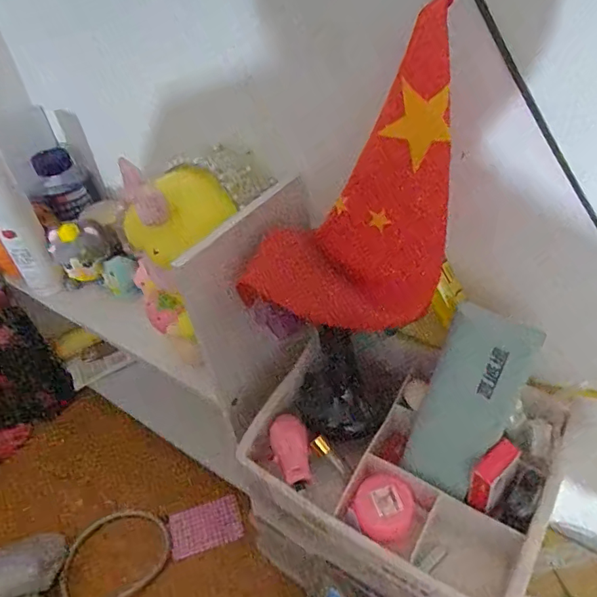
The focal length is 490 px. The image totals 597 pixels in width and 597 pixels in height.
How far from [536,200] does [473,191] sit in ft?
0.193

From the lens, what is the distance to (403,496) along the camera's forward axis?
0.381 meters

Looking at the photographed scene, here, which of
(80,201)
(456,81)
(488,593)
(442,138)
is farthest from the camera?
(80,201)

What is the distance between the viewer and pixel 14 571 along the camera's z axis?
559 mm

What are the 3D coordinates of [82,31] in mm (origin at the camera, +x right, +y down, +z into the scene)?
(-204, -253, 468)

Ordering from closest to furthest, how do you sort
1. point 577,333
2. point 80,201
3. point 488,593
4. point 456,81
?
1. point 456,81
2. point 488,593
3. point 577,333
4. point 80,201

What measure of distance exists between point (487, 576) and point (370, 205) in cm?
28.2

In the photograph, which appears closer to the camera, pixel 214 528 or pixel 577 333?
pixel 577 333

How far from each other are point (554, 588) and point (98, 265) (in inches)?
23.17

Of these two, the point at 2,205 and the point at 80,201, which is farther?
the point at 80,201

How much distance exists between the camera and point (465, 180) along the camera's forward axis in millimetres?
398

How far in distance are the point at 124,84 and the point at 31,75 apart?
0.354 feet

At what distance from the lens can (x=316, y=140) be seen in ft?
1.719

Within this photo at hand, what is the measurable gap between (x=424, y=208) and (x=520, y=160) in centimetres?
13.6

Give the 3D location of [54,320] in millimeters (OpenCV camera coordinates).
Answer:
(-346, 31, 699)

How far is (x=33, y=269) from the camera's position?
0.583 m

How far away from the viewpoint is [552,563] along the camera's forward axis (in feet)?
1.622

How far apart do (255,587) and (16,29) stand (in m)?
0.651

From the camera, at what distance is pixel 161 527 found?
61.5cm

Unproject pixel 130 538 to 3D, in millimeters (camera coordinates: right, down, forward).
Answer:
(-205, 295, 606)

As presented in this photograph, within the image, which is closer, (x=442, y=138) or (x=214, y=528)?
(x=442, y=138)

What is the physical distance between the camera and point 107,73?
611mm

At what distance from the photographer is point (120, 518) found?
63.4 cm
